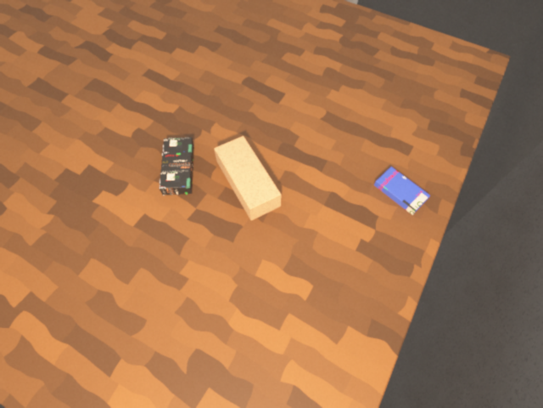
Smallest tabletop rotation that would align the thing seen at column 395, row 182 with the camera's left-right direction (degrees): 46
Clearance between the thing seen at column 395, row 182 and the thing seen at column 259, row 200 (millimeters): 169
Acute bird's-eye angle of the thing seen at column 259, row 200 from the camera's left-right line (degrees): 61
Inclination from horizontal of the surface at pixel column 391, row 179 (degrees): 0
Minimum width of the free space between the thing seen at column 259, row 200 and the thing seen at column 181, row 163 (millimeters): 42
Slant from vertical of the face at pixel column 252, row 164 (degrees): 90
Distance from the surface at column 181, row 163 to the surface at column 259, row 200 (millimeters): 158
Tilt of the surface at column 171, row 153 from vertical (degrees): 90
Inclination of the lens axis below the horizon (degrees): 62
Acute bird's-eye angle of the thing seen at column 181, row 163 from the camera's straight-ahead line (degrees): 4
